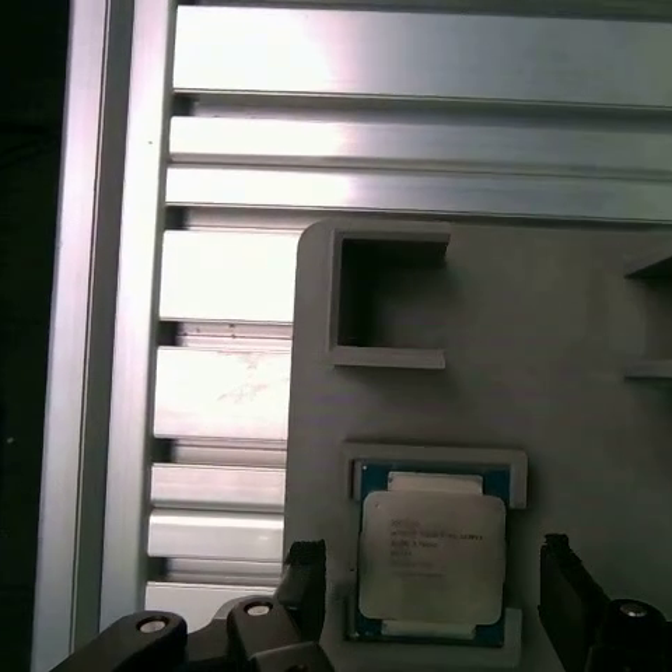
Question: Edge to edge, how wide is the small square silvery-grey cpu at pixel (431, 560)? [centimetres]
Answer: 4.3 cm

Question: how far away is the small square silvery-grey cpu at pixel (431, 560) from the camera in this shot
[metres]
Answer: 0.164 m

